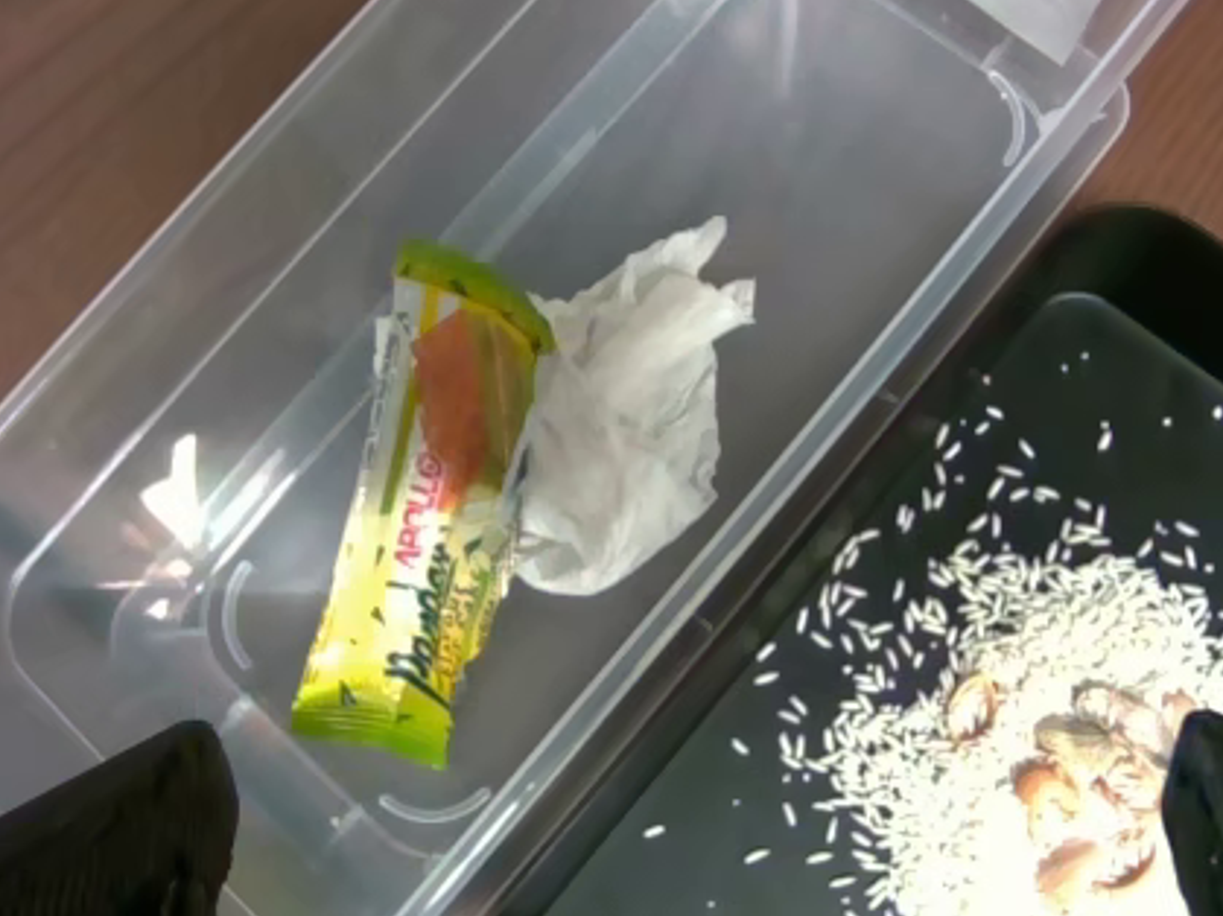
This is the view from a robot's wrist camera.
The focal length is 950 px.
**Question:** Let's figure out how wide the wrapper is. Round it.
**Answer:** about 4 cm

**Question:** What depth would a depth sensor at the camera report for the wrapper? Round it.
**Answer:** about 24 cm

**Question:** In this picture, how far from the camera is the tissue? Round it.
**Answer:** about 26 cm

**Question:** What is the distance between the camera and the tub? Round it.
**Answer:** about 24 cm

